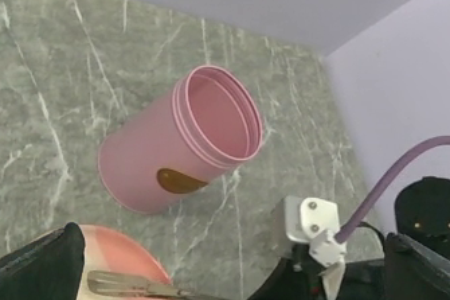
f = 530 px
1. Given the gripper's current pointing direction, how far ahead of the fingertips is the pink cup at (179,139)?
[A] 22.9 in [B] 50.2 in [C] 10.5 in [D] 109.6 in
[C]
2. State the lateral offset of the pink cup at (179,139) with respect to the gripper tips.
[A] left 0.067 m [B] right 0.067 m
[A]
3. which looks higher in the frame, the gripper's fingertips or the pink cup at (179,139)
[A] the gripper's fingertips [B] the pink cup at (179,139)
[B]
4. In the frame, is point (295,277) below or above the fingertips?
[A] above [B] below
[B]
